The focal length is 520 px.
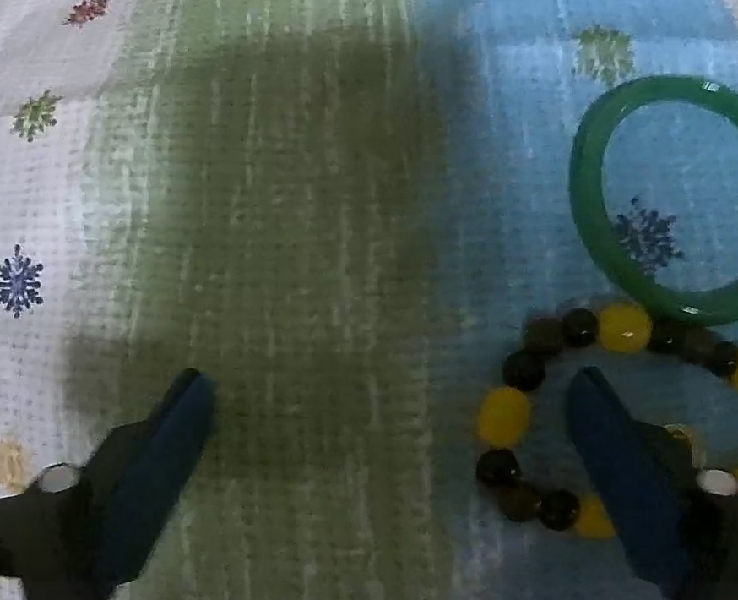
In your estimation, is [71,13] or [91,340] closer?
[91,340]

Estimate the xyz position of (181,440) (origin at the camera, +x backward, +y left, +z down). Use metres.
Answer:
(-0.102, 0.040, 0.030)

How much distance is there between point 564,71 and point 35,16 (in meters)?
0.214

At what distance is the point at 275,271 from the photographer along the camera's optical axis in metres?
0.132

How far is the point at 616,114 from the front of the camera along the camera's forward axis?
12.9 cm

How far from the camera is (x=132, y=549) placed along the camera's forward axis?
0.075 metres

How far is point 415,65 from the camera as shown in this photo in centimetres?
14.0

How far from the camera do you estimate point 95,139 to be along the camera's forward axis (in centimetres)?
14.5

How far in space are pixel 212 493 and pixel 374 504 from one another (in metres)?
0.040

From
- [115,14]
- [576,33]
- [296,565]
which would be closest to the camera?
[296,565]

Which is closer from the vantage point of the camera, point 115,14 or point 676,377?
point 676,377

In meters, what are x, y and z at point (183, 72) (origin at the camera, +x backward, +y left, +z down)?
(-0.148, 0.061, -0.071)

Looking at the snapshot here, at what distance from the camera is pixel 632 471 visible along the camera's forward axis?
3.22 inches

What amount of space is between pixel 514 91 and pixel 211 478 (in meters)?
0.132

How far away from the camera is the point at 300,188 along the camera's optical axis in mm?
136

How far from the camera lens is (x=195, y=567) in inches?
4.56

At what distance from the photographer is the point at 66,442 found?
12.6cm

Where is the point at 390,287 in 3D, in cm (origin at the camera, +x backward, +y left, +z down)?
(-12.8, -0.5, -0.3)

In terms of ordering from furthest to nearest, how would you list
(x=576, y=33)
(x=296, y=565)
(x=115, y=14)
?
(x=115, y=14) → (x=576, y=33) → (x=296, y=565)

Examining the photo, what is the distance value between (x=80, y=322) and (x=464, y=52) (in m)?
0.137

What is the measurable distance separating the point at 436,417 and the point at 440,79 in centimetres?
9.2

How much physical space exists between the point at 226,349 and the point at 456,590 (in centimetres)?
8.2
